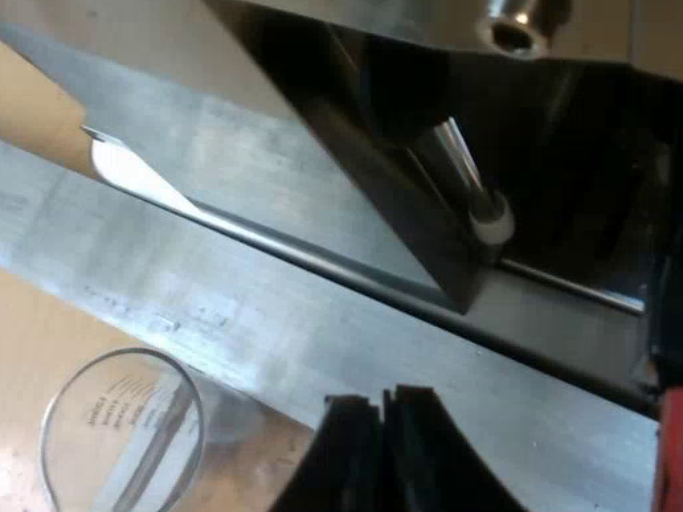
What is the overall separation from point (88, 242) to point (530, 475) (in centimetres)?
19.9

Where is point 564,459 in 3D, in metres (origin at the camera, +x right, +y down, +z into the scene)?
(0.070, 0.064, 0.249)

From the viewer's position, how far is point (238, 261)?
309 mm

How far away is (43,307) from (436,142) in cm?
26.7

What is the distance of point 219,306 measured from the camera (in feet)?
1.00

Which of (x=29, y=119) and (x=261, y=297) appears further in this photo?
(x=29, y=119)

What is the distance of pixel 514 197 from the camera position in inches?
10.84

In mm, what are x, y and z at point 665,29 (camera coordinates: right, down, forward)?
(36, -25, 91)

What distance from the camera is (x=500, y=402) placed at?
261 mm

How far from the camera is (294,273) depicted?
30.0 centimetres

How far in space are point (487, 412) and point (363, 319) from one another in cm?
5.5

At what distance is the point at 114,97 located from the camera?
0.22m

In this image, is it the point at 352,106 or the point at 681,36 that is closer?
the point at 681,36

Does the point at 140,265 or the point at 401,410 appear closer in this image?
the point at 401,410

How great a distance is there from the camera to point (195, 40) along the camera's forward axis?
0.15 metres

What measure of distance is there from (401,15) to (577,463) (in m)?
0.18

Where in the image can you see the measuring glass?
(126, 447)

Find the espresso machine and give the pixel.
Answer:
[324,17]

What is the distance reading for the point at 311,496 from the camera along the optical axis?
0.281ft
